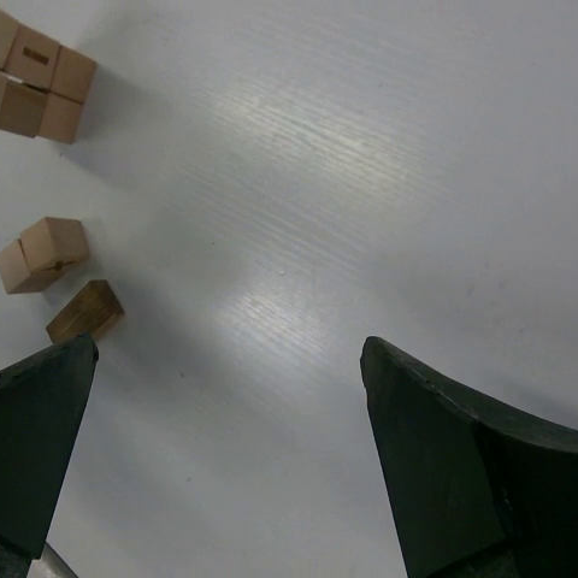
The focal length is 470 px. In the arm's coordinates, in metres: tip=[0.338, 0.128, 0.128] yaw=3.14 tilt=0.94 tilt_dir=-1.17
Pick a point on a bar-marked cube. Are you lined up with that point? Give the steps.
Bar-marked cube: at (33, 54)
Where the gripper would land if lowered vertically: (339, 314)
Gap right in the image ≈ -0.176 m
Gap up in the image ≈ 0.155 m
Image right, in the arm's axes = (cos(yaw), sin(yaw)) = (cos(3.14), sin(3.14)) = (-1.000, 0.002)
Image up, in the arm's axes = (-sin(yaw), cos(yaw)) = (-0.002, -1.000)
Move = gap right × image right + gap up × image up = -0.176 × (-1.000, 0.002) + 0.155 × (-0.002, -1.000) = (0.176, -0.155) m
Target = tip + move = (0.338, 0.128) + (0.176, -0.155) = (0.514, -0.027) m
Length of the move = √(0.176² + (-0.155)²) = 0.235 m
Lined up (within 0.02 m)? 0.235 ≥ 0.02, so no
